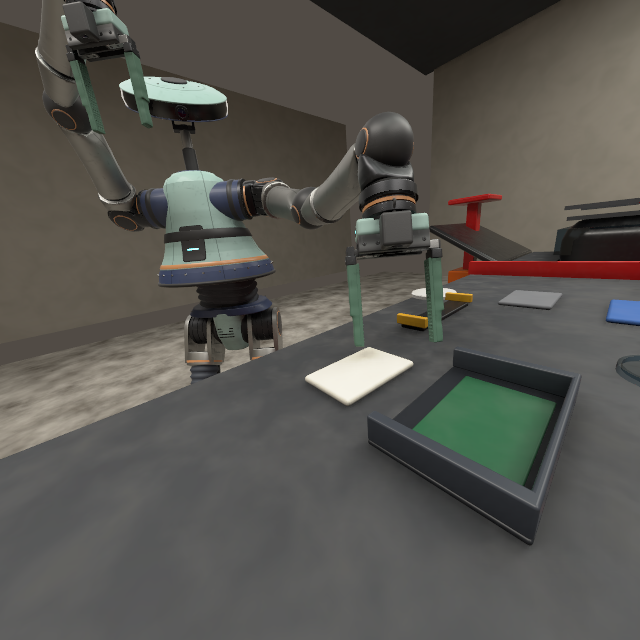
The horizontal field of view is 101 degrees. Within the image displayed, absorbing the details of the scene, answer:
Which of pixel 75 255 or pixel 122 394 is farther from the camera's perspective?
pixel 75 255

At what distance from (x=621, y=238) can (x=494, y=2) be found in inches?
175.41

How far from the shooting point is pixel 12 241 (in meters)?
3.85

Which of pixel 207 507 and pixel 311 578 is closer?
pixel 311 578

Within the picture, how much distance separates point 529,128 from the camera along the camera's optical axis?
4.42 metres

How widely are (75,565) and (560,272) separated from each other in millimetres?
974

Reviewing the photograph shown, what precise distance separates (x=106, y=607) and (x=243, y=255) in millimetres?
790

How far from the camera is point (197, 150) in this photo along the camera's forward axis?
5.23 meters

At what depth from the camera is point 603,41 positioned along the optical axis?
3.65 metres

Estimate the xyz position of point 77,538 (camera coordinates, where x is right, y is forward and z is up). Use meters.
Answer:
(-0.140, 0.150, -0.126)

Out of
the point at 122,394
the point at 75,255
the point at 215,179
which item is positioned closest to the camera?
the point at 215,179

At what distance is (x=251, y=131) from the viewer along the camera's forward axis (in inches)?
231.27

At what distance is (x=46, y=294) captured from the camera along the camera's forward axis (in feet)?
13.66

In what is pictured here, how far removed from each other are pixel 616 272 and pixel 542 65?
19.573ft

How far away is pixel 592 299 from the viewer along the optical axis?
48.8 centimetres

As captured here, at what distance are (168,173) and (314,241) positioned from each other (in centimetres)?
380.7

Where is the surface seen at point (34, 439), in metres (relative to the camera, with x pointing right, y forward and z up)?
(-1.851, 1.690, -0.775)

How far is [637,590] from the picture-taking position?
0.11 m

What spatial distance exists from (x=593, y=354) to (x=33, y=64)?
666.0 cm

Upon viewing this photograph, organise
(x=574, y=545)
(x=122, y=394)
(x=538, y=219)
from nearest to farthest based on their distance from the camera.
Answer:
(x=574, y=545) → (x=122, y=394) → (x=538, y=219)

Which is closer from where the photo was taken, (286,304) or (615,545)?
(615,545)

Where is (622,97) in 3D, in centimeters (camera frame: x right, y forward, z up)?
(423.4, 364.9, 311.4)

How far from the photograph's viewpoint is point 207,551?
5.43 inches
